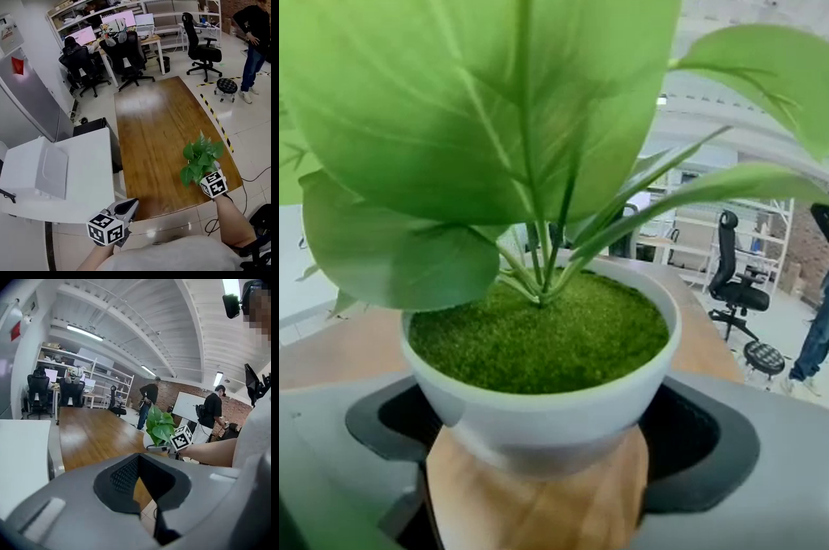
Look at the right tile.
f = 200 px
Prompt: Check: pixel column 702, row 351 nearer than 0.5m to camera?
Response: yes

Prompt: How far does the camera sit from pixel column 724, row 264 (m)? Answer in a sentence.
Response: Its depth is about 1.5m.

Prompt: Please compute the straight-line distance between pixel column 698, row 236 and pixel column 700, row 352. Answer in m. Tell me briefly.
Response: Roughly 4.5m.

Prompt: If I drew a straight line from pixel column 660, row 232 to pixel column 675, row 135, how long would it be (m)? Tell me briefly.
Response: Around 2.2m.

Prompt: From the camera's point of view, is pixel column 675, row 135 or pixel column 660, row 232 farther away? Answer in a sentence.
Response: Pixel column 675, row 135 is further away.

